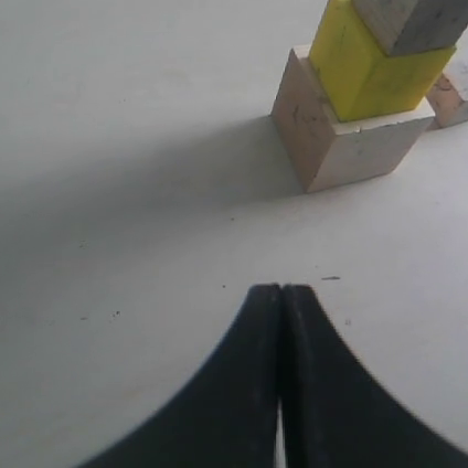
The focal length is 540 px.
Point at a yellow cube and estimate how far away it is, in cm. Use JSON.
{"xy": [367, 84], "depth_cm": 32.8}
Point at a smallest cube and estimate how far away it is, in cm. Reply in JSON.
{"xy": [463, 89], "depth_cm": 45.4}
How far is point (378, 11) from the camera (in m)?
0.308
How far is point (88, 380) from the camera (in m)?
0.322
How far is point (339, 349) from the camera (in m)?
0.089
